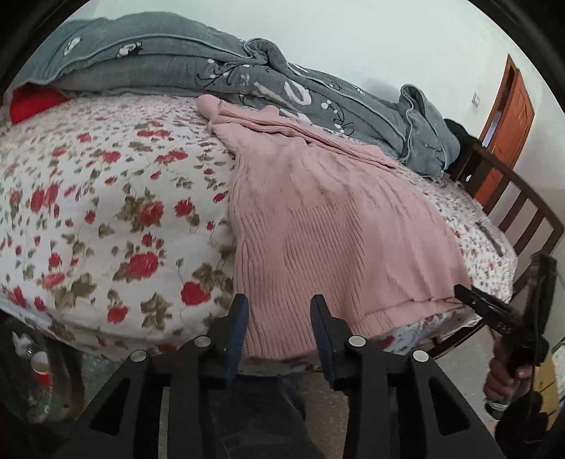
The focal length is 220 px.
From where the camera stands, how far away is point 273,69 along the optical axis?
49.0 cm

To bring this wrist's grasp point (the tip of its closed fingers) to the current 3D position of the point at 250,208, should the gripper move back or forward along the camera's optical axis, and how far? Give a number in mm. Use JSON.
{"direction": "forward", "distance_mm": 20}

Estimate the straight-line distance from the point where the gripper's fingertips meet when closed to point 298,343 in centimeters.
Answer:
2.8

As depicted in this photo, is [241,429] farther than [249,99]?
No

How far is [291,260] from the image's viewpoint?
0.14 m

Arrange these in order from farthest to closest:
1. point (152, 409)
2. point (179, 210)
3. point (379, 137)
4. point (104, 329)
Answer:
point (379, 137)
point (179, 210)
point (104, 329)
point (152, 409)

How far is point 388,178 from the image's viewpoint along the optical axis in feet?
1.00

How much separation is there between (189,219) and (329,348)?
0.412 ft

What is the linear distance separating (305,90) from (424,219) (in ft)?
1.68

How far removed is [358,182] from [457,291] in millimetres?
183

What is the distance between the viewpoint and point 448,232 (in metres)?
0.26

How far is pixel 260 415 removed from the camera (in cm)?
17.5

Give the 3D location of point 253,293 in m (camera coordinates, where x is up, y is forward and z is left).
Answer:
(-0.028, 0.124, 0.015)

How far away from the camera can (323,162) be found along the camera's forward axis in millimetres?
235

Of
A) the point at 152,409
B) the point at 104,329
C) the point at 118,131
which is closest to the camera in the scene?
the point at 152,409

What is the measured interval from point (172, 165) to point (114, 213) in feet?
0.21

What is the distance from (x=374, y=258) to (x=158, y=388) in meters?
0.16

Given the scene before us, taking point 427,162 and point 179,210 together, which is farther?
point 427,162

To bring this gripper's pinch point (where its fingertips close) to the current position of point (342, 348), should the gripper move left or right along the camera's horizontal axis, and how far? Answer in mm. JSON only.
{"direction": "right", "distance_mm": 24}

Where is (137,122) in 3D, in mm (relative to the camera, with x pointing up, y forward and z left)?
(164, 210, 187)

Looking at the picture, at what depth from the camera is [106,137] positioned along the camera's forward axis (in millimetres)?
159

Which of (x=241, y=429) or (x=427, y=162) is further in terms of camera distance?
(x=427, y=162)

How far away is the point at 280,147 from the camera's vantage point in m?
0.24

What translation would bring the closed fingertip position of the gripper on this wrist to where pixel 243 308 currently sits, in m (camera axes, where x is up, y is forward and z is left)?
(0.005, -0.029, 0.017)

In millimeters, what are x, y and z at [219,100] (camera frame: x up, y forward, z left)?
(239, 292, 97)

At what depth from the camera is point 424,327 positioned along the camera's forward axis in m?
0.17

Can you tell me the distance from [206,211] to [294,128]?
224mm
